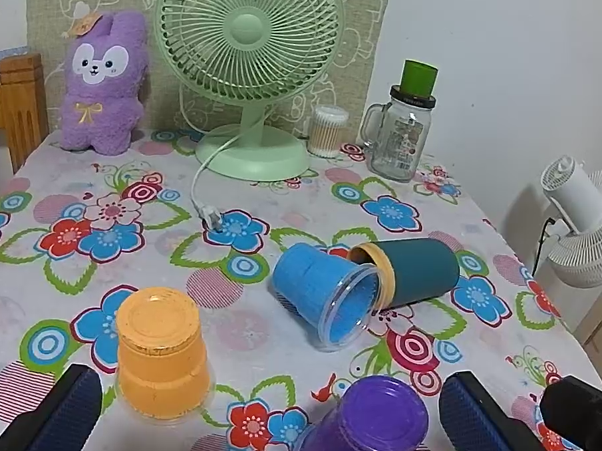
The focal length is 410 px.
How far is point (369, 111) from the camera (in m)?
0.65
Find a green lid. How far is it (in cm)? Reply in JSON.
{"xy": [419, 79], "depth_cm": 53.2}
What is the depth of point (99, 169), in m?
0.54
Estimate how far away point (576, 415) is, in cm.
9.2
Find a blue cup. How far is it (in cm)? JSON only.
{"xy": [322, 295], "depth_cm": 31.1}
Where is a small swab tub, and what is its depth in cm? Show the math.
Location: (327, 131)
Endpoints: (323, 157), (332, 106)
Size in the image = sqrt((332 - 323)^2 + (157 - 106)^2) = 52 px
Physical size: about 8.4 cm
Distance from the camera = focal length * physical size / size in the image = 410 * 8.4 / 52 = 66.2 cm
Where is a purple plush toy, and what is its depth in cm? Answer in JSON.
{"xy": [104, 82], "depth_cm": 52.0}
